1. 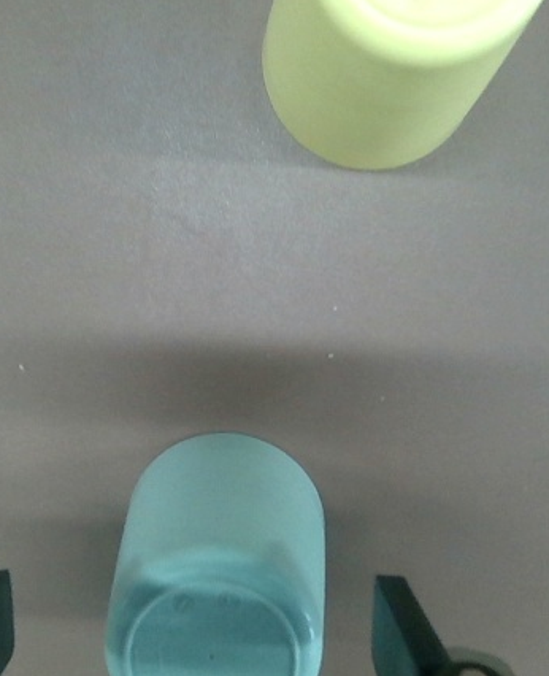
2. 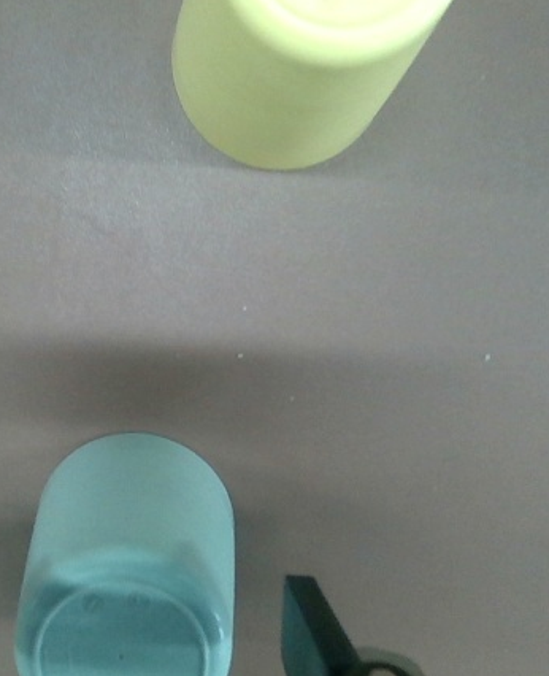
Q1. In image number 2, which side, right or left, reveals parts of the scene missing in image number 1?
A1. right

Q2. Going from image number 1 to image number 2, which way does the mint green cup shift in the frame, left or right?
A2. left

